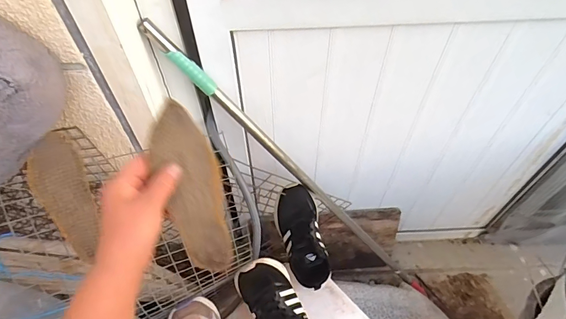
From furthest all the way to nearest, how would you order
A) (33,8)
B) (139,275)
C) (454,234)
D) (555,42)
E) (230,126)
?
(454,234) > (230,126) > (555,42) > (33,8) > (139,275)

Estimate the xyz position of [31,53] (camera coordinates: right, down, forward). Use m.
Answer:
(-0.304, -0.129, 0.463)

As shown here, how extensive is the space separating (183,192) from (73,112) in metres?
0.326

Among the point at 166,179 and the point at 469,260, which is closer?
the point at 166,179

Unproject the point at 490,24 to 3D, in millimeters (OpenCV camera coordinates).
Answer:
(333, -218, 616)

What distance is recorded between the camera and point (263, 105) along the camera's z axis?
0.751 metres

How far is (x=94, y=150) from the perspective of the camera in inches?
27.15

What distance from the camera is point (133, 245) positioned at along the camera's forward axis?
1.174ft

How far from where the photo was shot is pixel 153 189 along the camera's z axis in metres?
0.382

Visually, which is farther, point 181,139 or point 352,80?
point 352,80

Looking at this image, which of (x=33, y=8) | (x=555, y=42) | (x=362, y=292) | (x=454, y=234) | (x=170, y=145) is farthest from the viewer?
(x=454, y=234)

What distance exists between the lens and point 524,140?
892 mm

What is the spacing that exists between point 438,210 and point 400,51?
66.7 centimetres

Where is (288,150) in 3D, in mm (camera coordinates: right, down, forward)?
(14, -21, 900)

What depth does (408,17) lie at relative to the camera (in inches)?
23.81

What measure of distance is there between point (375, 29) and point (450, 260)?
3.318ft

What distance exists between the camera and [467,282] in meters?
1.311

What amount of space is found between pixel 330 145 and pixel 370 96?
0.173 meters

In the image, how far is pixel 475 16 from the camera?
23.73 inches

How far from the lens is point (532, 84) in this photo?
0.749 meters

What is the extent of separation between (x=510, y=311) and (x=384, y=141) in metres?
0.817

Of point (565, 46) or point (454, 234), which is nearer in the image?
point (565, 46)

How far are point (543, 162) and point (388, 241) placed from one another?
1.550 ft
